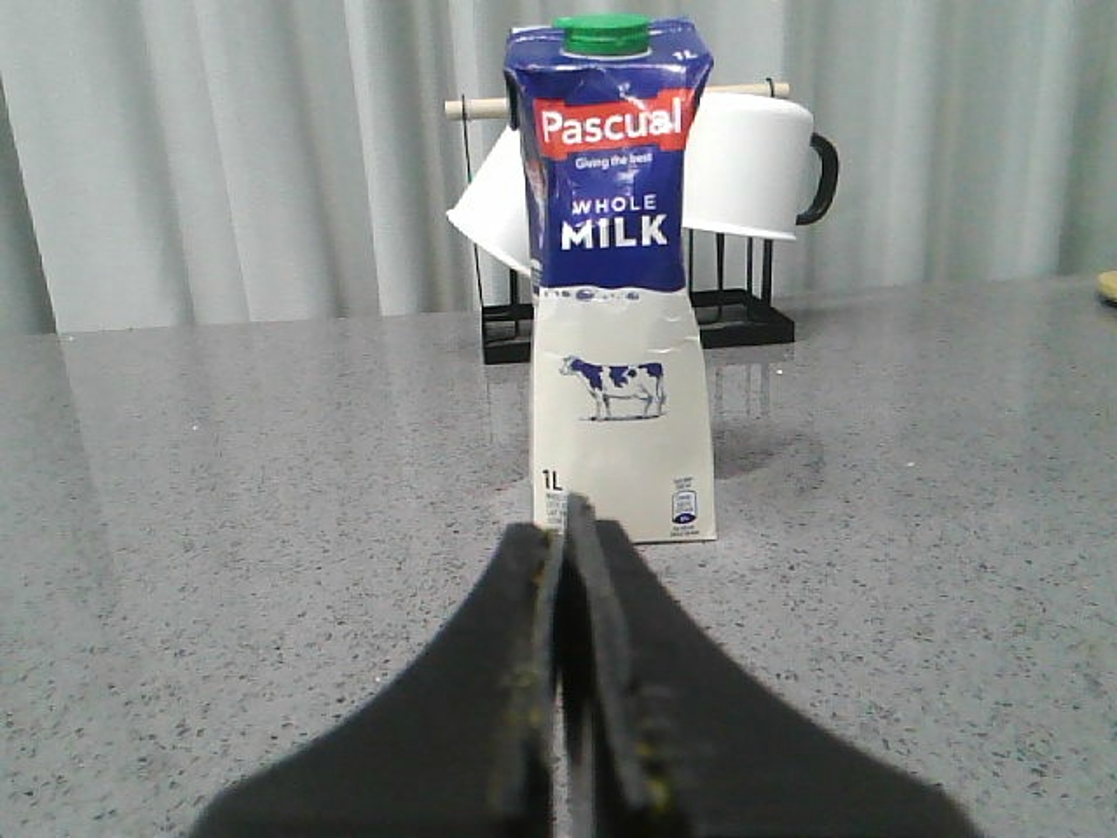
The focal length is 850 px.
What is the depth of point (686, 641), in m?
0.08
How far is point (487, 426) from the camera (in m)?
0.49
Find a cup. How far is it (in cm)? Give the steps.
Position in the image: (751, 144)
Endpoints: (752, 236), (769, 98)
Span in the image = sqrt((769 - 752)^2 + (236 - 98)^2) = 139 px
Actual span: about 8.7 cm
Depth = focal length * actual span / span in the image = 850 * 8.7 / 139 = 53.2 cm
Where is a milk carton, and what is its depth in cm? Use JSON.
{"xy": [603, 86], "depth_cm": 29.1}
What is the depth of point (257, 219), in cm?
74.9
